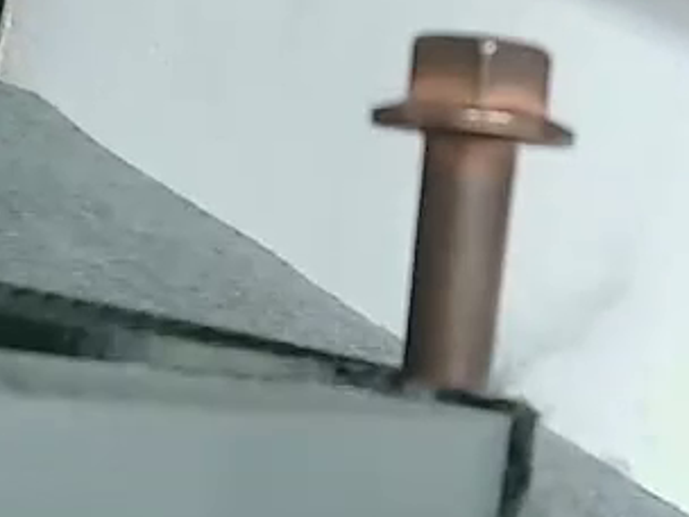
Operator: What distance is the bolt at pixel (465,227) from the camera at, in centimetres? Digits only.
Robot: 10.8
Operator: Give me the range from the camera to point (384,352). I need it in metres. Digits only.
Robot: 0.534
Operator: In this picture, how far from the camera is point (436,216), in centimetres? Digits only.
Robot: 10.9
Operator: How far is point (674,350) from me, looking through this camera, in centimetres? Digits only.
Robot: 46.4
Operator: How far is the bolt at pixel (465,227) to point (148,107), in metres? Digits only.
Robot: 0.570
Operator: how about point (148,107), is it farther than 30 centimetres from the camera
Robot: yes
